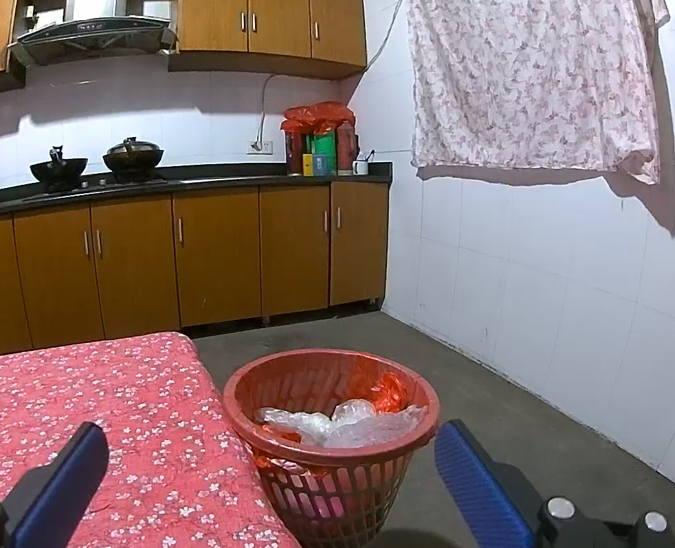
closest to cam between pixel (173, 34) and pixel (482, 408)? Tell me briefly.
I'd say pixel (482, 408).
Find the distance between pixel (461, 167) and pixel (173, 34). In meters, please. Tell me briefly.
Around 1.56 metres, point to point.
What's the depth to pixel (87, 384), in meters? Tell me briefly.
I'd estimate 0.46 metres.
